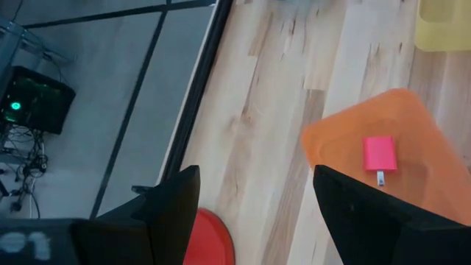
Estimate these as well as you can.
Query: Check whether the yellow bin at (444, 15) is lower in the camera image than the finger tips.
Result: No.
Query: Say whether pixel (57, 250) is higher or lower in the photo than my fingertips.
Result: Lower.
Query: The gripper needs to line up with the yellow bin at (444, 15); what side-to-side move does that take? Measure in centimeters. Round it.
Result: Right 26 centimetres.
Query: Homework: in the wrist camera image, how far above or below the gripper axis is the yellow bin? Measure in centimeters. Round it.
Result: Up 10 centimetres.
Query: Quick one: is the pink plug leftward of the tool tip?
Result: No.
